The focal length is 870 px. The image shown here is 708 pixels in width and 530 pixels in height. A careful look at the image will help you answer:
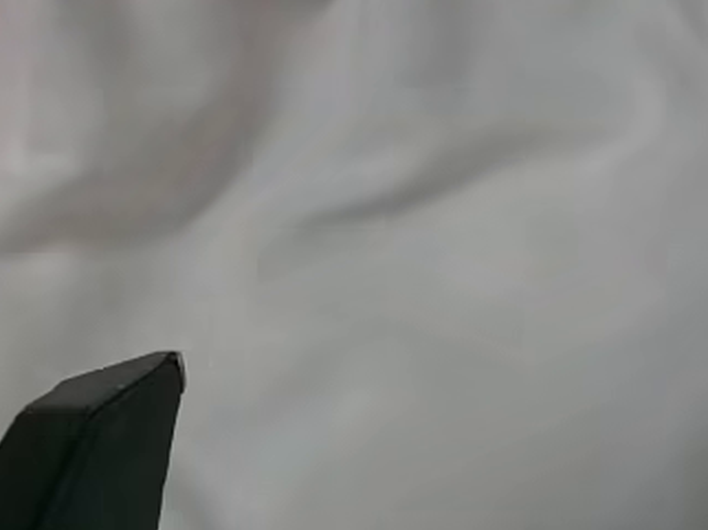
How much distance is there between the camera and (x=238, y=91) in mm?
214

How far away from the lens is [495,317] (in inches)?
6.76

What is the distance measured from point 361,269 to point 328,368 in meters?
0.024

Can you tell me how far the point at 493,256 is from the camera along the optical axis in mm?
180

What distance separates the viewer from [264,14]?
229 millimetres

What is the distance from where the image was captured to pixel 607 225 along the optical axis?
17.7cm

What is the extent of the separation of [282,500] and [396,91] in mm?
97

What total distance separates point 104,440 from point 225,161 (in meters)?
0.131

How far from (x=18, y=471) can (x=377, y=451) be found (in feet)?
0.313

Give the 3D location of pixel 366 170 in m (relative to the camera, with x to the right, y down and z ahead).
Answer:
(0.003, -0.020, 0.191)

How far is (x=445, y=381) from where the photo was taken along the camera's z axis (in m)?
0.165

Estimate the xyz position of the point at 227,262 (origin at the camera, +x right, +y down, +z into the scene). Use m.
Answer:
(-0.027, 0.000, 0.186)

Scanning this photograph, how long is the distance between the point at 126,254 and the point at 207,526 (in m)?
0.070

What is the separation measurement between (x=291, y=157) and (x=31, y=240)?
0.063 m

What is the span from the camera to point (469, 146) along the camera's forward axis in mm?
192

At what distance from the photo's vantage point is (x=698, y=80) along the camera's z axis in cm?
19.0

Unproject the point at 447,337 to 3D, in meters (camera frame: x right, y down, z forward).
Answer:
(0.019, 0.014, 0.171)

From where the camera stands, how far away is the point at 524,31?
0.211 m
